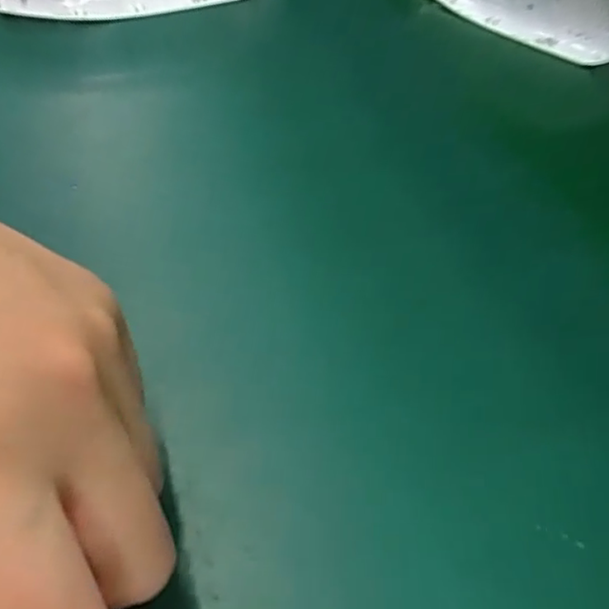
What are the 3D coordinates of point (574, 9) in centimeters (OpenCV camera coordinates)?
(17.0, -18.6, 36.0)

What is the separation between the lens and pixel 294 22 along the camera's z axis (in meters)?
0.412

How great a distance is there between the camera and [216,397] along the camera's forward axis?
530mm

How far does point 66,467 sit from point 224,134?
36.9cm

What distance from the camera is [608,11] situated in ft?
1.119

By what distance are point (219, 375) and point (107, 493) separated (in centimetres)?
40.3

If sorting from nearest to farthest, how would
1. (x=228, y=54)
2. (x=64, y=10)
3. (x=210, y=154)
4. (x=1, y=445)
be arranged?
(x=1, y=445)
(x=64, y=10)
(x=228, y=54)
(x=210, y=154)

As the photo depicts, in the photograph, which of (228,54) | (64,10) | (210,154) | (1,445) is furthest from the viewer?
(210,154)

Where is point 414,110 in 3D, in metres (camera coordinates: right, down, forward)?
(0.091, -0.161, 0.479)

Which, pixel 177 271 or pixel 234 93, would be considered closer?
pixel 234 93

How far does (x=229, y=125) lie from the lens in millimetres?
445

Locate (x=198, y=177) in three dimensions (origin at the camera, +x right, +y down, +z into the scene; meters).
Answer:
(-0.084, -0.100, 0.462)

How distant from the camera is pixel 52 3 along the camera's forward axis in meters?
0.354

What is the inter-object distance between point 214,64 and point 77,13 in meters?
0.093

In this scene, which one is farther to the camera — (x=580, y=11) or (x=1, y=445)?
(x=580, y=11)

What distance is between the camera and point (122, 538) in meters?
0.125

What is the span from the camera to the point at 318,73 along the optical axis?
442 mm

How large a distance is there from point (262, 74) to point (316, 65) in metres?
0.044

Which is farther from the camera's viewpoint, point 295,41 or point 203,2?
point 295,41

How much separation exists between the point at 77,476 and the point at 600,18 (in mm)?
383

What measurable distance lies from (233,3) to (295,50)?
6.1 cm

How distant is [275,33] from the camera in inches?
16.07

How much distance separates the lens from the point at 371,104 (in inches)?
19.10
